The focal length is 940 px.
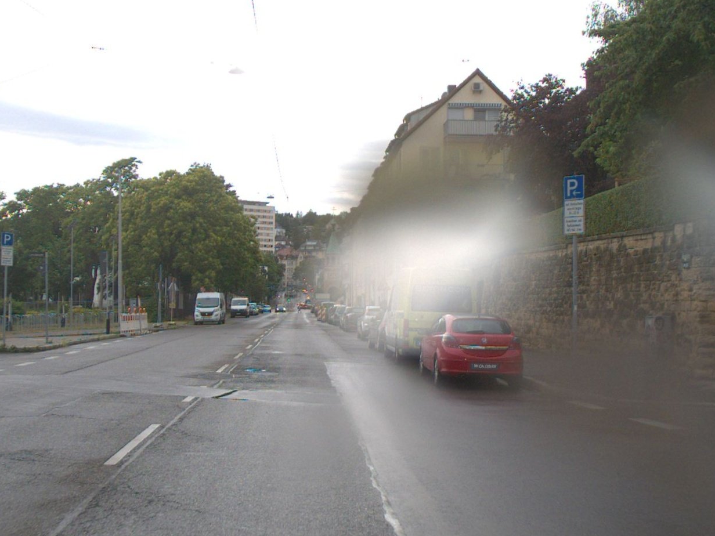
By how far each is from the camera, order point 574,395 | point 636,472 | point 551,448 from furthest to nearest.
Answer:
point 574,395
point 551,448
point 636,472

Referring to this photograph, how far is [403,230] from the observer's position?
6843 centimetres

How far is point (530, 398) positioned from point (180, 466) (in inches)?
345

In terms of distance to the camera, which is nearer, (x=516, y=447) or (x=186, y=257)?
(x=516, y=447)

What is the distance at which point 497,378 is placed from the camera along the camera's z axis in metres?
17.9

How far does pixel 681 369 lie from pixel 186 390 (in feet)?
31.6

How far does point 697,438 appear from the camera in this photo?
34.0 feet

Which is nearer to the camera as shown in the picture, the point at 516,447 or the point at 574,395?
the point at 516,447

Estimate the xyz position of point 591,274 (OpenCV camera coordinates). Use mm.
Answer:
(6223, 154, 25124)

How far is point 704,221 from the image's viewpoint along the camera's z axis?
18249mm

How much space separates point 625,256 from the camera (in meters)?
22.8

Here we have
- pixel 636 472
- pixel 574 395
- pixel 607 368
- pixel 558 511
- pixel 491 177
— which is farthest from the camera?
pixel 491 177

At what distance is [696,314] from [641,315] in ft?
9.65

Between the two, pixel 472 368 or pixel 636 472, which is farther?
pixel 472 368

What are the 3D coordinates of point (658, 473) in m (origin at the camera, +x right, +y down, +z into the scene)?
(2.64, 1.72, 8.25)

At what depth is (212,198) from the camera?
79.1 m

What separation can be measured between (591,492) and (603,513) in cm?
67

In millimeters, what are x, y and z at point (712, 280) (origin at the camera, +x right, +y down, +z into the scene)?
(6636, 225, 17735)

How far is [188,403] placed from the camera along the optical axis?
14.0 metres

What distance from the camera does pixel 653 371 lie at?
62.2ft

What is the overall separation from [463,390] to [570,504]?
10230 millimetres

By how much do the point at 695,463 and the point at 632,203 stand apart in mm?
14909

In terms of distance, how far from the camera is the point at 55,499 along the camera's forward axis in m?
7.17
